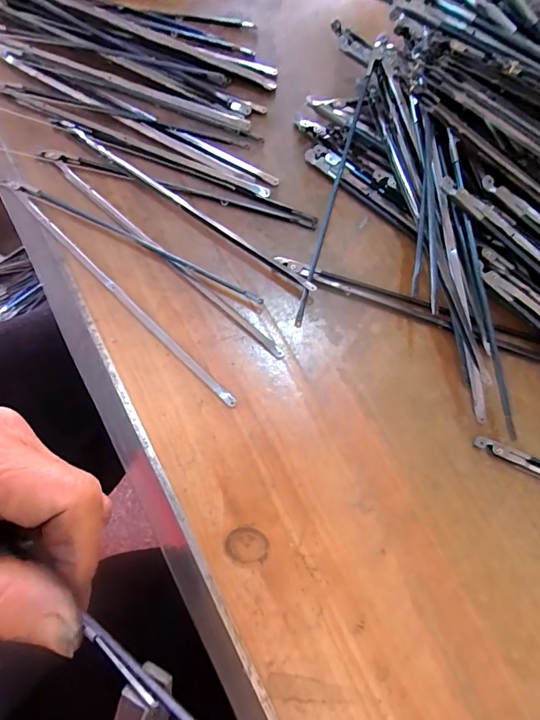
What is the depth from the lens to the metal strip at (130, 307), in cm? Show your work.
Edge pixels: (15, 193), (233, 406)
Real span parallel to the image plane ≈ 16.7 cm
Apparent span = √((233 − 15)² + (406 − 193)²) = 305 px
Focal length ≈ 410 px
Depth = focal length × real span / apparent span = 410 × 16.7 / 305 = 22.4 cm
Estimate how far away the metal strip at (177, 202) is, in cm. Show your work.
Edge pixels: (67, 128), (314, 291)
Real span parallel to the image plane ≈ 17.0 cm
Apparent span = √((314 − 67)² + (291 − 128)²) = 296 px
Depth = focal length × real span / apparent span = 410 × 17.0 / 296 = 23.5 cm
